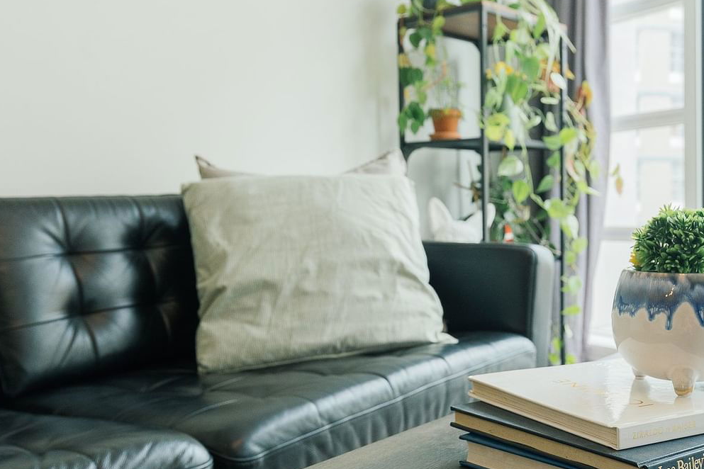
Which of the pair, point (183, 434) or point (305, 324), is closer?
point (183, 434)

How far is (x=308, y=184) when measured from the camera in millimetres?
1840

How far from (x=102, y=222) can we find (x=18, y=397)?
41 centimetres

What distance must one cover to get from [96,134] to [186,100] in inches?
11.4

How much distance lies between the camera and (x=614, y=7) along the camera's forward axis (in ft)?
9.85

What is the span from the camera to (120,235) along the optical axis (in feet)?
5.91

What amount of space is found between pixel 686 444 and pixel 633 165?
252cm

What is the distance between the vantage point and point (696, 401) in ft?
2.41

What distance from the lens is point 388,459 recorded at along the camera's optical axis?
2.76 ft

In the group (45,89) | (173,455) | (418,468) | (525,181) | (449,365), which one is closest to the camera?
(418,468)

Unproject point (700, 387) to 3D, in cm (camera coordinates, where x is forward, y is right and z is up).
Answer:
(80, 38, -17)

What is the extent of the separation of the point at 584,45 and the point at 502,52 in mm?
338

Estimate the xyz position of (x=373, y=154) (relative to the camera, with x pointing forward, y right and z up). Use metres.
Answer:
(2.75, 0.08, 0.29)

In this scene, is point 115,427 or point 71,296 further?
point 71,296

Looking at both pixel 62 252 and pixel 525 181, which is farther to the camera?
pixel 525 181

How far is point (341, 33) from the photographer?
2.63 meters

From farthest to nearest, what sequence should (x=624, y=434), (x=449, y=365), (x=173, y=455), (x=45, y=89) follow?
1. (x=45, y=89)
2. (x=449, y=365)
3. (x=173, y=455)
4. (x=624, y=434)

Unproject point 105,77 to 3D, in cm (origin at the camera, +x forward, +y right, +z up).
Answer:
(209, -64, 41)

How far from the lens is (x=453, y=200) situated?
306cm

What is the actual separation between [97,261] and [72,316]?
13cm

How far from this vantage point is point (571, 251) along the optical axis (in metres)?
2.78

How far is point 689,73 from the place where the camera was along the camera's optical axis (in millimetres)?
2702

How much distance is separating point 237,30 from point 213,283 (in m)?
0.97
